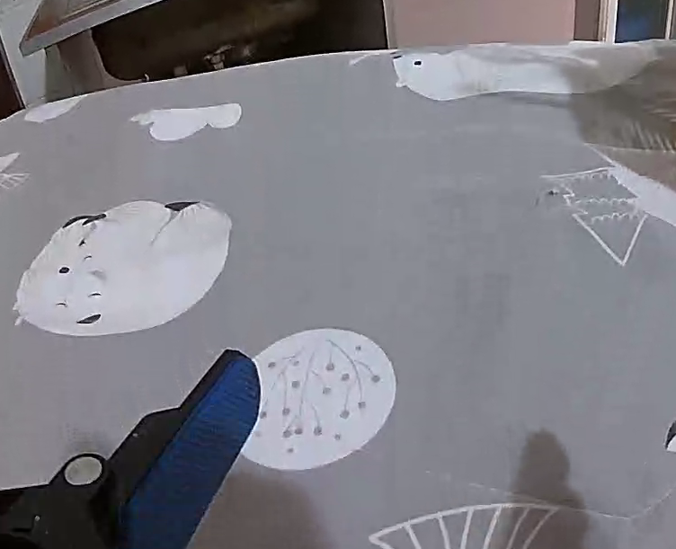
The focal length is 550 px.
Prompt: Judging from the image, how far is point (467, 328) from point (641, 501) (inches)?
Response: Somewhere around 3.5 in.

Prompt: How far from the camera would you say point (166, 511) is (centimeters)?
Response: About 8.3 cm from the camera.

